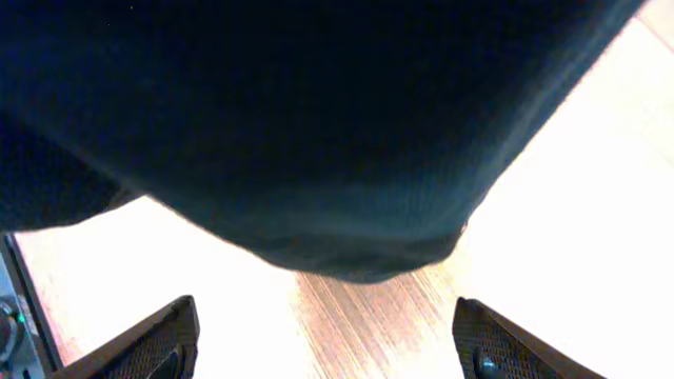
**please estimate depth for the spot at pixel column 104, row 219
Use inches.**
15.0

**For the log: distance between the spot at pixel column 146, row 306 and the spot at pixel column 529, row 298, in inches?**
15.4

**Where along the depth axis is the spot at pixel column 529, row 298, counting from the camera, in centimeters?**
33.7

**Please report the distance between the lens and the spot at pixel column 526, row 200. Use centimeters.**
36.0

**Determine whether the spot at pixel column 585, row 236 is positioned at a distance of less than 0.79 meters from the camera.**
Yes.

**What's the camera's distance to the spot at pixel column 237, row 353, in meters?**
0.339

